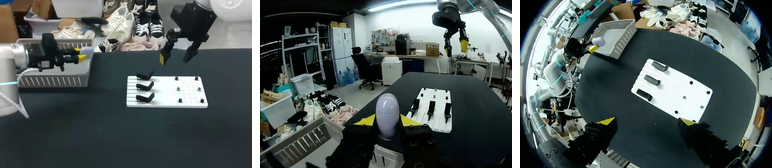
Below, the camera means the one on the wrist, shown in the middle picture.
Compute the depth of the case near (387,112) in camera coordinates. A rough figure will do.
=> 9 cm
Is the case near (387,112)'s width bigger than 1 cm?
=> yes
